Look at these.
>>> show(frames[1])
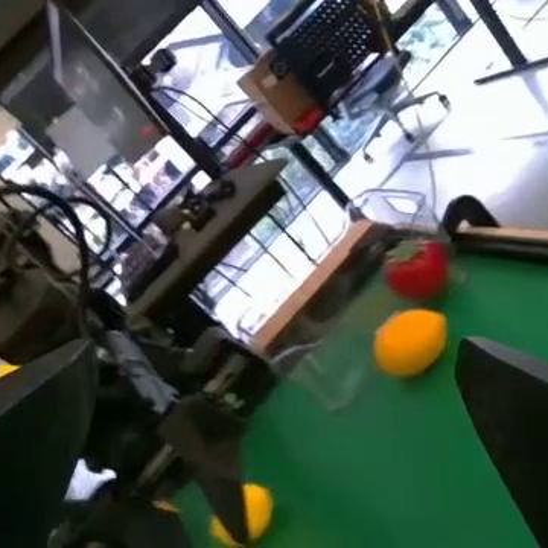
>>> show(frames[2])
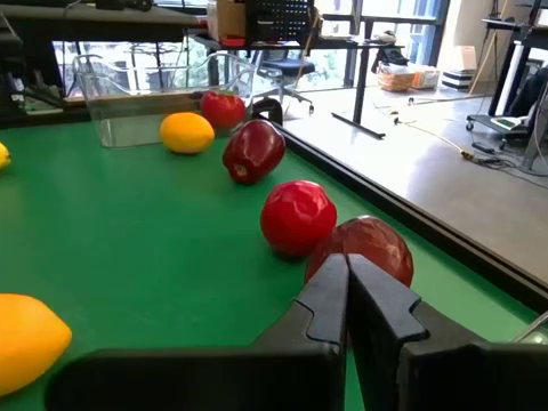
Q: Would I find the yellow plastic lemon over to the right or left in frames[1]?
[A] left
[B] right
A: B
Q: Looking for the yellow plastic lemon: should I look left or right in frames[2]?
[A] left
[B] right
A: A
